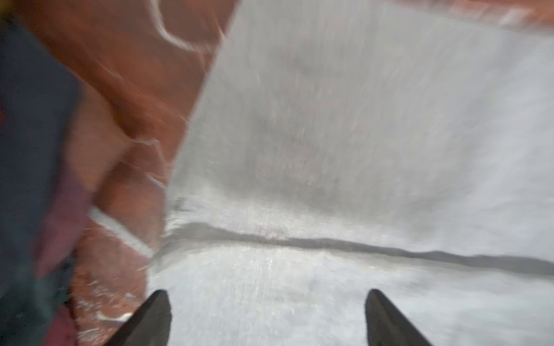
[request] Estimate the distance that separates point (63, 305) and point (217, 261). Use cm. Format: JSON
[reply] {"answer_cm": 8.7}
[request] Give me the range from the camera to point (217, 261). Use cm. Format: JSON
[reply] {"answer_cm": 13.5}
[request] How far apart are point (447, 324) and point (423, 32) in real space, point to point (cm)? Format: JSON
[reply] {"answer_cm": 12.5}
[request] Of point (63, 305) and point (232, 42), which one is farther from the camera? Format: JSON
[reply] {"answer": "point (63, 305)"}
